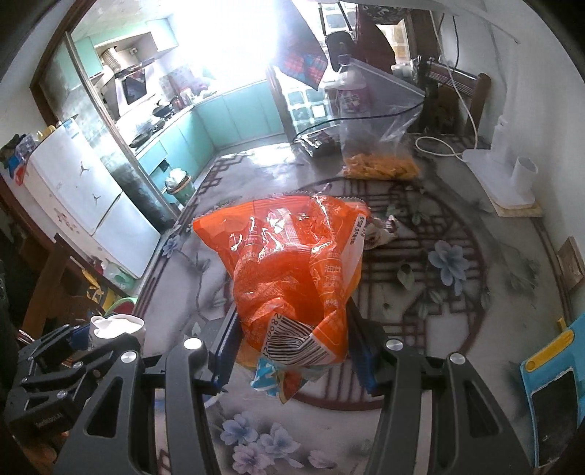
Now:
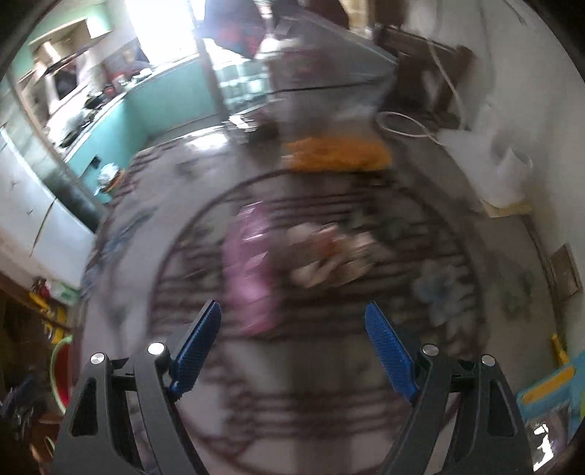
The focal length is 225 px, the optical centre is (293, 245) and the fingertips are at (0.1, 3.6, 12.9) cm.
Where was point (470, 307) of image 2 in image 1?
[474, 277]
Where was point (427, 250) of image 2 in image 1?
[441, 234]
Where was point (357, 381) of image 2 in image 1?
[382, 315]
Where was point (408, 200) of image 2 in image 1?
[431, 201]
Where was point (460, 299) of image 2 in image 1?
[466, 270]
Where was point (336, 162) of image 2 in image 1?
[379, 172]
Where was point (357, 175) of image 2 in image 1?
[393, 182]
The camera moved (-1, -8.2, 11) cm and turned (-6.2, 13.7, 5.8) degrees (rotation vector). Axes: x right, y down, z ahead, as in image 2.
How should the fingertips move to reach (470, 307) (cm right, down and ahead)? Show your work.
Match in image 1: (474, 277)
Lens distortion: large, but it mostly cancels out here
Without the rotation = (474, 277) rotated by (6.2, -13.7, -5.8) degrees = (399, 236)
Disparity in x = 399 - 470 = -71 px
Pixels from centre = 399 - 293 = 106 px
Depth = (focal length * move right - pixels from centre * move ahead) / disparity = (225 * (-1) - 106 * 11) / (-71) = (-225 - 1166) / (-71) = -1391 / (-71) = 19.6 cm
Right of the camera ≈ 20.8 cm
Down from the camera ≈ 7.2 cm
From the fingertips = (right, down, depth) - fingertips = (20.8, 7.2, 19.6) - (0.1, 3.6, 12.9) = (20.7, 3.6, 6.7) cm
Between the fingers? no
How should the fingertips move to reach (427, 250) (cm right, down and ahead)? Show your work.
Match in image 1: (441, 234)
Lens distortion: too large to triangulate
Estimated depth ≈ 24.9 cm
Right of the camera ≈ 17.0 cm
Down from the camera ≈ 0.5 cm
From the fingertips = (right, down, depth) - fingertips = (17.0, 0.5, 24.9) - (0.1, 3.6, 12.9) = (16.9, -3.1, 12.0) cm
Between the fingers? no
